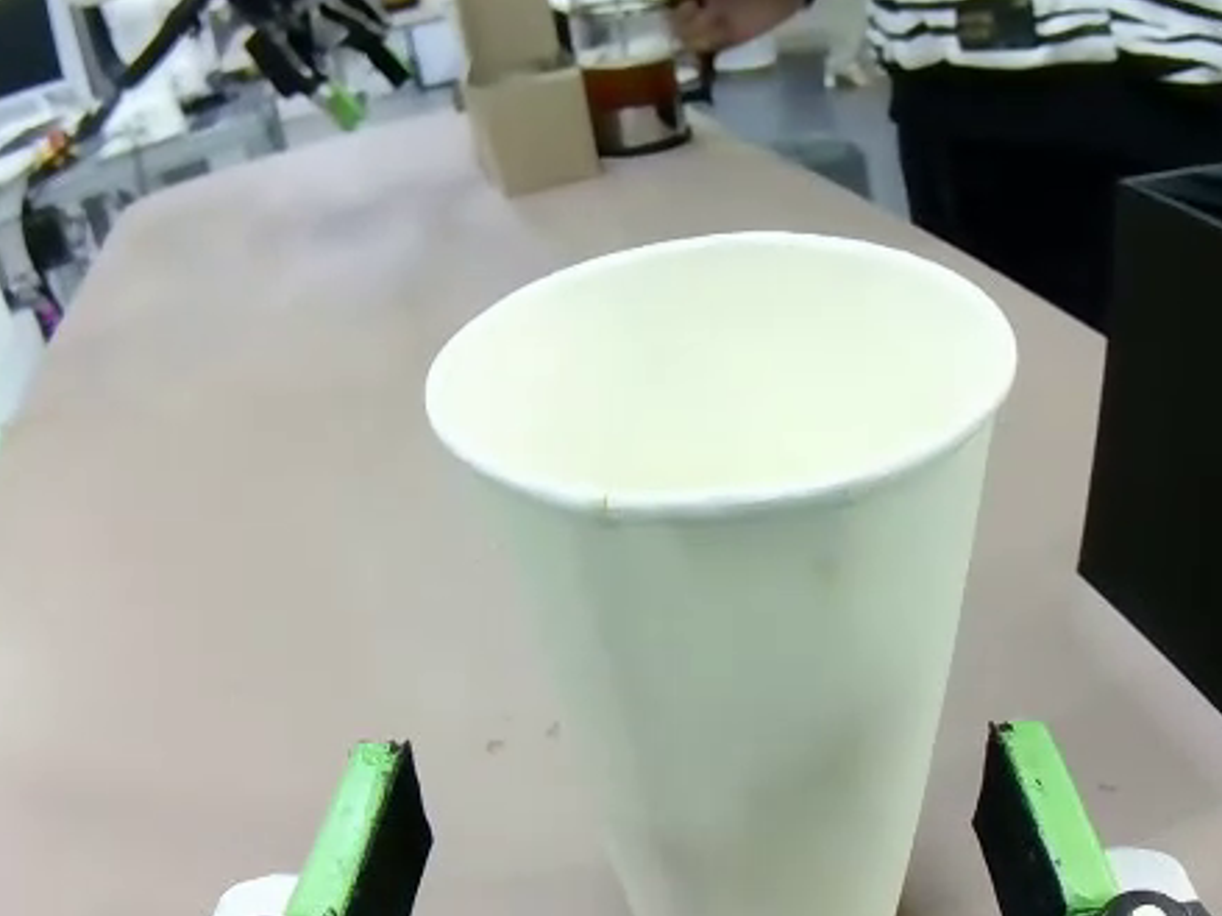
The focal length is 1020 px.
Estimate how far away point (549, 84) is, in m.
0.746
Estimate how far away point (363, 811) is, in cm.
11.8
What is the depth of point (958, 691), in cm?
29.8
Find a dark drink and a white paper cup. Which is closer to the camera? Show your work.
Dark drink: at (633, 90), depth ≈ 81.9 cm
White paper cup: at (752, 619), depth ≈ 13.0 cm
Compare the depths: 13.0 < 81.9
Answer: white paper cup
